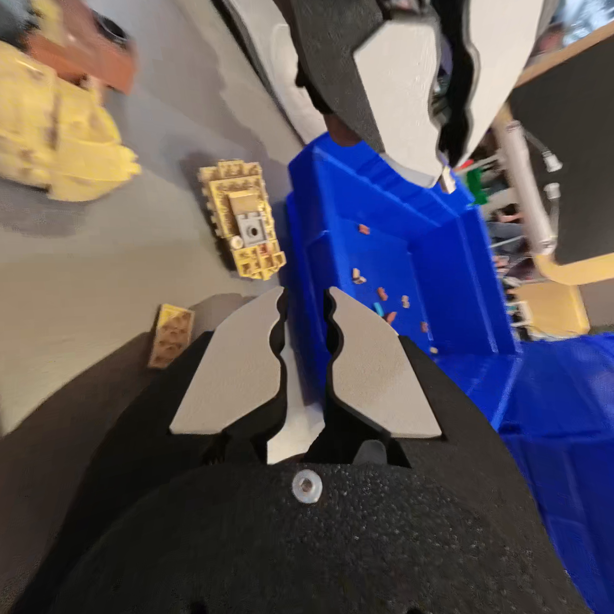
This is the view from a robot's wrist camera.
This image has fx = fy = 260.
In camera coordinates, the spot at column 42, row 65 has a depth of 8 cm.
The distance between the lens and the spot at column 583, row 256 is 40 cm.
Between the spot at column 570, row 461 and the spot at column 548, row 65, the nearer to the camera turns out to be the spot at column 570, row 461.
